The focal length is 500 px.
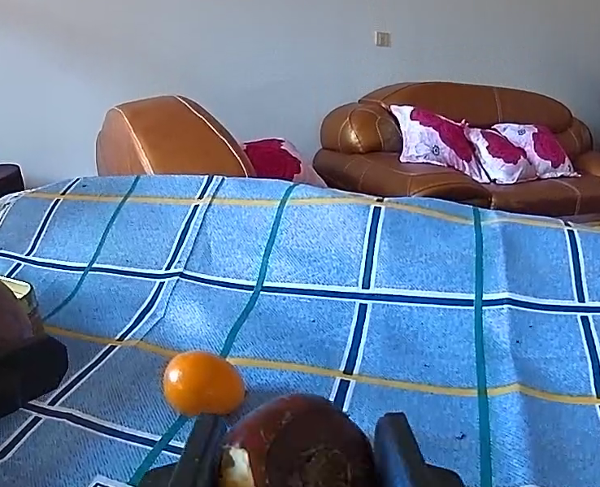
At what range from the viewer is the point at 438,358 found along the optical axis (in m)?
0.29

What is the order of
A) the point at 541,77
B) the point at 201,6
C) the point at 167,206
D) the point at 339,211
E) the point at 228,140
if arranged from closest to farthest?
1. the point at 339,211
2. the point at 167,206
3. the point at 228,140
4. the point at 201,6
5. the point at 541,77

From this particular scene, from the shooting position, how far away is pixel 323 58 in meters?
2.67

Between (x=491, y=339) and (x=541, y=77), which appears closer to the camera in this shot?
(x=491, y=339)

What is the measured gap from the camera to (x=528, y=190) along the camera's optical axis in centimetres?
231.4

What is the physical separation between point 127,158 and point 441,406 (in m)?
1.36

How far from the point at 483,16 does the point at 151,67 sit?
2144 mm

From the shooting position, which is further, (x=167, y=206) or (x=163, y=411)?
(x=167, y=206)

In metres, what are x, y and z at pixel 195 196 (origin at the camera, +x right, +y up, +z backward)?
(-0.091, 0.042, -0.430)

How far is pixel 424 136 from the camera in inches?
93.00

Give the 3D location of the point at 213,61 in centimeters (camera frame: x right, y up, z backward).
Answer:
(-44.3, 95.2, -244.9)

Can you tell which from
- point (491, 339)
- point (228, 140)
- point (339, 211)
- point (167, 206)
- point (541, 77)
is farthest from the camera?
point (541, 77)

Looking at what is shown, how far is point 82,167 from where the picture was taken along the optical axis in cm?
235.9

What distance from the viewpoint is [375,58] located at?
109.45 inches

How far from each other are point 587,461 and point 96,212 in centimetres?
42.7

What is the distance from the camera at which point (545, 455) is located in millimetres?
204

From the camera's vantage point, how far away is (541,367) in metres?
0.27

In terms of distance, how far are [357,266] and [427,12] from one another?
2.95m

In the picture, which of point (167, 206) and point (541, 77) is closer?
point (167, 206)

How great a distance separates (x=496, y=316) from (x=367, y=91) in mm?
2705

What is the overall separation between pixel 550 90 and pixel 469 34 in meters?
0.88

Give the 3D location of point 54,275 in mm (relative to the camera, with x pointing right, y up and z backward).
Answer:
(-211, -23, -394)

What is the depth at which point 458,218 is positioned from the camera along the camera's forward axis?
369 millimetres
